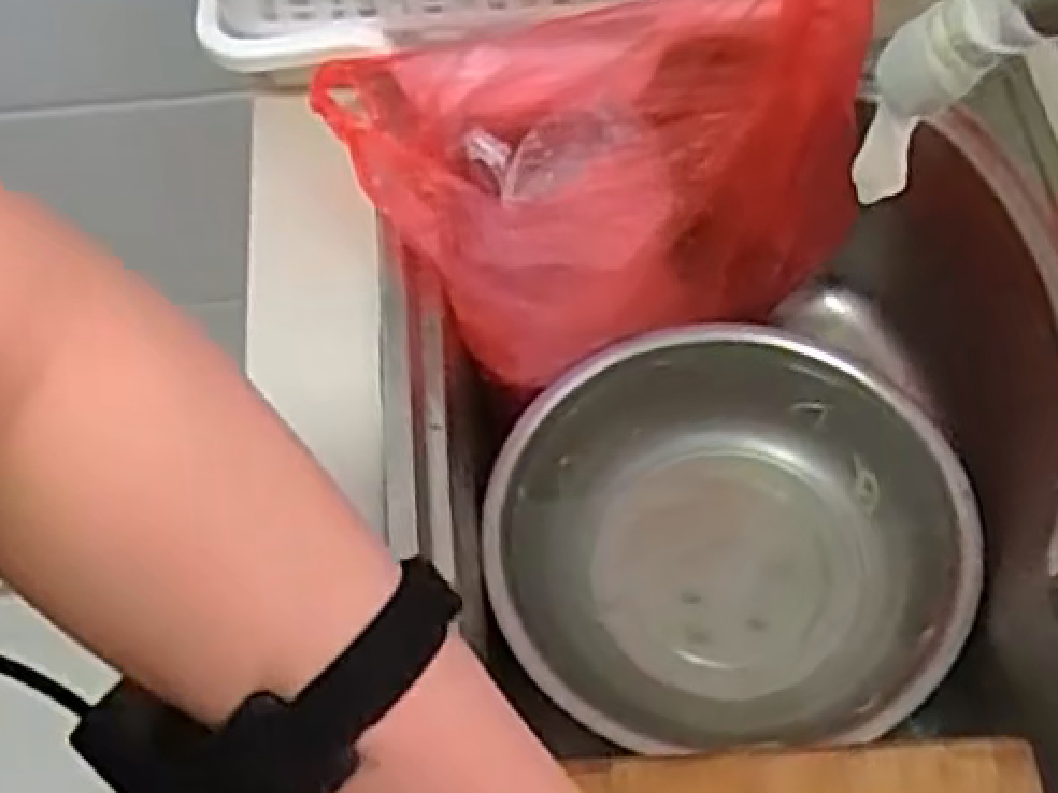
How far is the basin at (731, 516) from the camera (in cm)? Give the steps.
Edge pixels: (481, 541), (982, 541)
True size ≈ 34.1 cm
Apparent size = 982 − 481 = 501 px
Focal length ≈ 1240 px
Distance = focal length × true size / apparent size = 1240 × 34.1 / 501 = 84.4 cm
